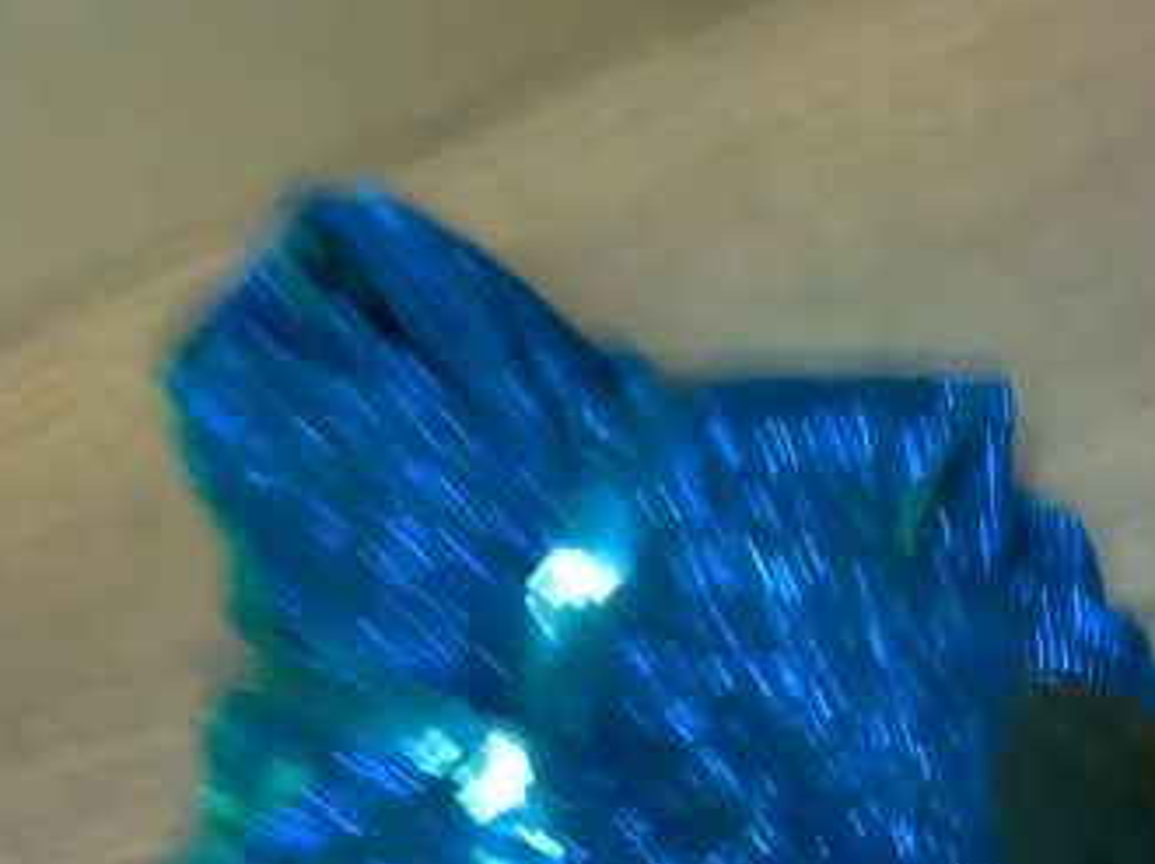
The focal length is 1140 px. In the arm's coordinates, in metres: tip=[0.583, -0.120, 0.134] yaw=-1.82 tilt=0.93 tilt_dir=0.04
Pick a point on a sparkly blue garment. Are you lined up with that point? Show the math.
Sparkly blue garment: at (652, 613)
Where the gripper would land if it went straight down: (673, 786)
Gap right in the image ~ -0.001 m
Gap up in the image ~ 0.024 m
Image right, in the arm's axes = (cos(yaw), sin(yaw)) = (cos(-1.82), sin(-1.82)) = (-0.247, -0.969)
Image up, in the arm's axes = (-sin(yaw), cos(yaw)) = (0.969, -0.247)
Move = gap right * image right + gap up * image up = -0.001 * (-0.247, -0.969) + 0.024 * (0.969, -0.247) = (0.024, -0.005) m
New position = tip + move = (0.583, -0.120) + (0.024, -0.005) = (0.607, -0.125) m
Distance to move = sqrt(0.024**2 + (-0.005)**2) = 0.025 m
Lined up (within 0.02 m)? 0.025 >= 0.02, so no
